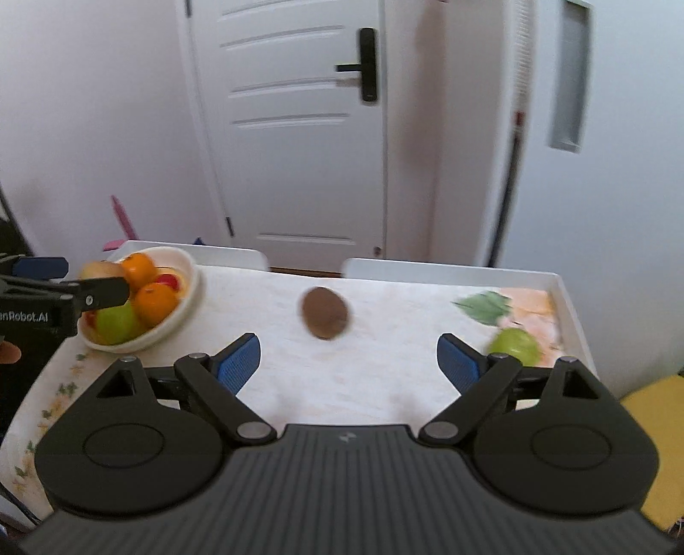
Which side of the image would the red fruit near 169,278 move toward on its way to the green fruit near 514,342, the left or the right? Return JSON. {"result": "right"}
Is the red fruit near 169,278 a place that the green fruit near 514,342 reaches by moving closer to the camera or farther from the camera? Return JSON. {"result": "farther"}
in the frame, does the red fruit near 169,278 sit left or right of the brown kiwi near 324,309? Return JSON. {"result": "left"}
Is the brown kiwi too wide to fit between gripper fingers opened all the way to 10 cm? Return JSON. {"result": false}
